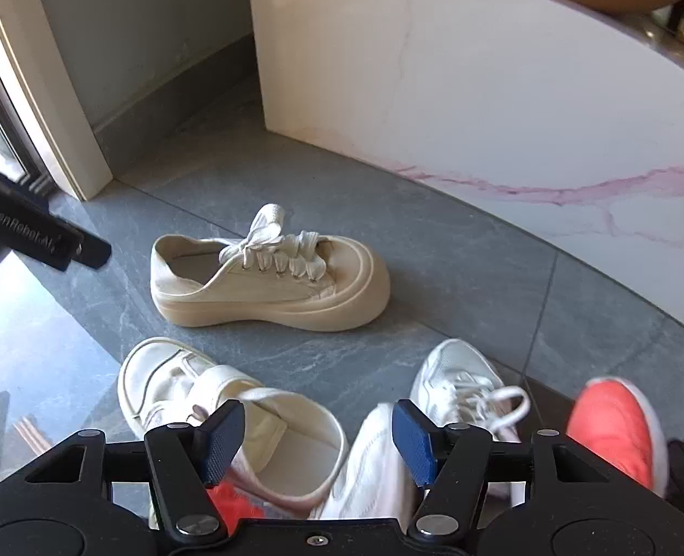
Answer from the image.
depth of the cream platform sneaker at pixel x=267, y=282	0.351 m
the coral-red shoe at pixel x=616, y=429 depth	0.213 m
distance from camera to the surface at x=346, y=359	0.380 m
further back: the grey stone-tile floor at pixel x=457, y=282 or the surface at x=148, y=387	The grey stone-tile floor at pixel x=457, y=282
white marble-veined cabinet panel in frame	Yes
Distance (the surface at x=551, y=473, the surface at x=618, y=331)	0.440 m
